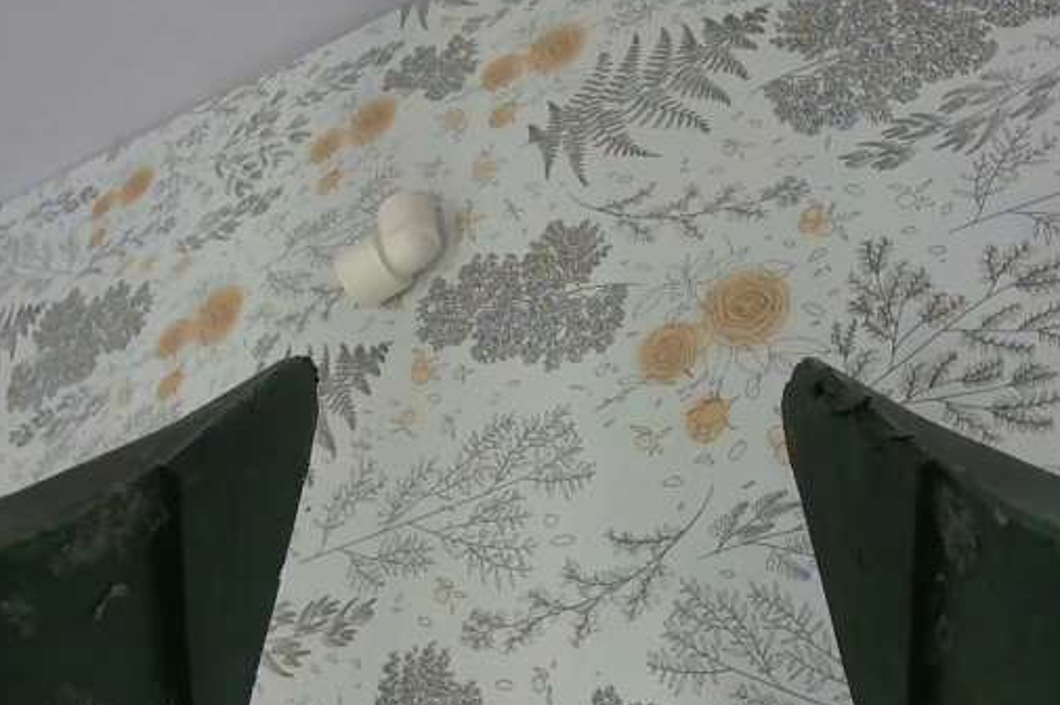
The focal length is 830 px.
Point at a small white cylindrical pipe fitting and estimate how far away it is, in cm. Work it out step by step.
Location: (391, 246)
Edges: (346, 294), (435, 205)
Span in the image = √((435 − 346)² + (294 − 205)²) = 126 px
Physical span ≈ 7.3 cm
Distance from the camera = focal length × physical span ÷ span in the image = 830 × 7.3 ÷ 126 = 48.1 cm
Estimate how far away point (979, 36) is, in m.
0.39
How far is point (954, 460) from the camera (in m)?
0.10
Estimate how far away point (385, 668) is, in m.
0.37
